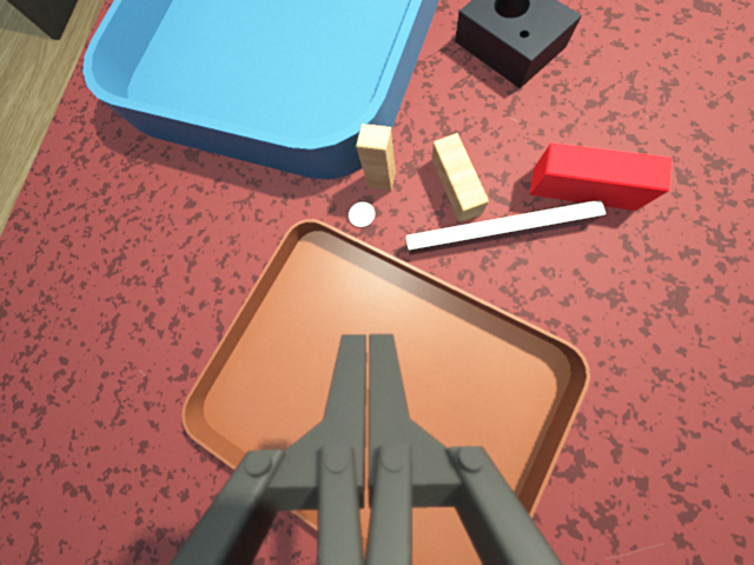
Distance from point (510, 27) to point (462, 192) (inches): 5.4 inches
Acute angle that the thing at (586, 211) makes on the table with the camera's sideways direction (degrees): 8 degrees
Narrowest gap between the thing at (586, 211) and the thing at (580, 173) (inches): 0.2 inches
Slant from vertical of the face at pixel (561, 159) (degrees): 90 degrees
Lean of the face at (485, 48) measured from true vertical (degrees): 0 degrees
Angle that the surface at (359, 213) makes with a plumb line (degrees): 90 degrees
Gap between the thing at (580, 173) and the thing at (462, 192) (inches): 1.5 inches
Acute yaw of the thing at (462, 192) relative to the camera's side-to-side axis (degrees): 72 degrees
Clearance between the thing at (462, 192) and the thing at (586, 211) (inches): 0.3 inches
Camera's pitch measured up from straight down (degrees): 14 degrees
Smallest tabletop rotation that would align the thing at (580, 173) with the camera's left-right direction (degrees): 13 degrees
